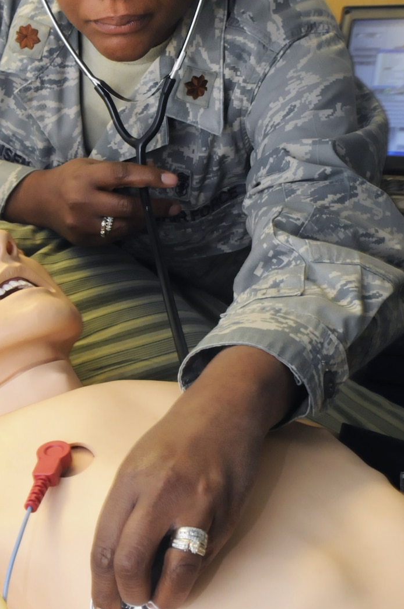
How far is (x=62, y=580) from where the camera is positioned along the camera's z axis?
0.79 meters

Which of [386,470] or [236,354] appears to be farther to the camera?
[386,470]

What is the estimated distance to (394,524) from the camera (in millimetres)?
829

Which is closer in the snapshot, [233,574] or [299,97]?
[233,574]

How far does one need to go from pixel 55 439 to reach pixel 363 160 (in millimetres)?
556

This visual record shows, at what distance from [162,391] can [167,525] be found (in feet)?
0.95

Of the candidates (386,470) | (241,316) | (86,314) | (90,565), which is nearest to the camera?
(90,565)

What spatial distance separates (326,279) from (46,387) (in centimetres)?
32

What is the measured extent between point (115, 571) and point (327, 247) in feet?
1.52

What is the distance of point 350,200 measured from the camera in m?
1.09

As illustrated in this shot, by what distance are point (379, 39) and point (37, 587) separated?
63.1 inches

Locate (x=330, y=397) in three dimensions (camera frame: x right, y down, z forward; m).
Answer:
(0.12, 0.09, 0.91)

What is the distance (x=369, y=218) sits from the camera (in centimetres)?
110

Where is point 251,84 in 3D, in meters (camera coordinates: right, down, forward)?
(0.07, -0.29, 1.25)

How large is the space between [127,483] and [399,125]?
1.52 m

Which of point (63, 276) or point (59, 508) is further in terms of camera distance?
point (63, 276)

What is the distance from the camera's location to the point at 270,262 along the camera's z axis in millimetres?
1032

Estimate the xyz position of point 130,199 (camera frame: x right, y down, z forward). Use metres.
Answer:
(-0.10, -0.14, 1.27)

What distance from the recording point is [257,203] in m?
1.13

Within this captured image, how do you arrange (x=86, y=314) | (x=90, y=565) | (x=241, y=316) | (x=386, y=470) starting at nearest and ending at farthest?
1. (x=90, y=565)
2. (x=241, y=316)
3. (x=386, y=470)
4. (x=86, y=314)

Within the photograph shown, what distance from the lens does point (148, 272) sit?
1.46m

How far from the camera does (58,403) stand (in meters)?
0.92

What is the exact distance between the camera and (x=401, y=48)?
2046mm
